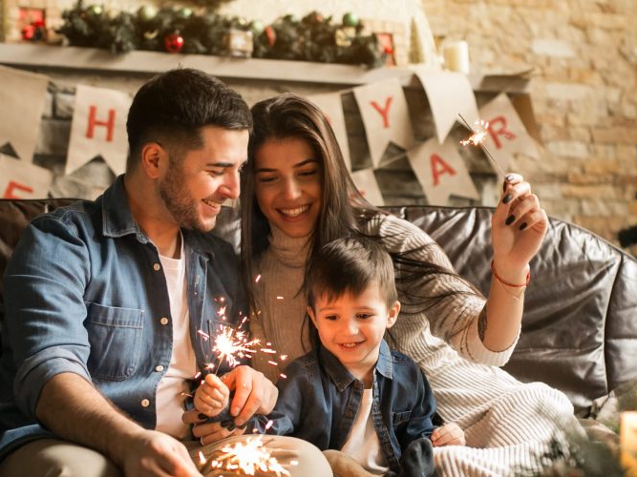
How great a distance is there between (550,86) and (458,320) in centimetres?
301

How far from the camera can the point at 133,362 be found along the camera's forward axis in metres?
1.78

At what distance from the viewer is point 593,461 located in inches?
45.9

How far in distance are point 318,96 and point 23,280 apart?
2281 mm

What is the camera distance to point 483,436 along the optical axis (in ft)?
6.34

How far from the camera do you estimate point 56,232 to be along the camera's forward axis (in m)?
1.75

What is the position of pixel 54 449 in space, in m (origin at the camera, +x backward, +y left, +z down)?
(-1.48, 0.41, 0.33)

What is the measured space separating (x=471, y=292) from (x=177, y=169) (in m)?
0.69

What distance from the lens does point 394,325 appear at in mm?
2114

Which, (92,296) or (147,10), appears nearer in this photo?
(92,296)

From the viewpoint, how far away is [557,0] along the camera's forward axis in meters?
4.79

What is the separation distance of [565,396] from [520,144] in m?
2.05

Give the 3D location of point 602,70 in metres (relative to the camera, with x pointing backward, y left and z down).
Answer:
(-4.88, -1.42, -0.85)

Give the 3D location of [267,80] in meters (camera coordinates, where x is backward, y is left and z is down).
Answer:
(-3.82, 0.20, -0.63)

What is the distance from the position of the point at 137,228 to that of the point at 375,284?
474 mm

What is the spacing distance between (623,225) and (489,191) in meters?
1.14

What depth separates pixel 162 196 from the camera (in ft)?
6.14

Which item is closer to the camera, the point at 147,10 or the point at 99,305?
the point at 99,305

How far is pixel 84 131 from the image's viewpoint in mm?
3541

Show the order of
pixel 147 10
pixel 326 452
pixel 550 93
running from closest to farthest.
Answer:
pixel 326 452
pixel 147 10
pixel 550 93

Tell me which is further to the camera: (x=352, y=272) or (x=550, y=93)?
(x=550, y=93)

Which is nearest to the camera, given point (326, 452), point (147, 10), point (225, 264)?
point (326, 452)

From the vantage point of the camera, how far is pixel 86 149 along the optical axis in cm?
355
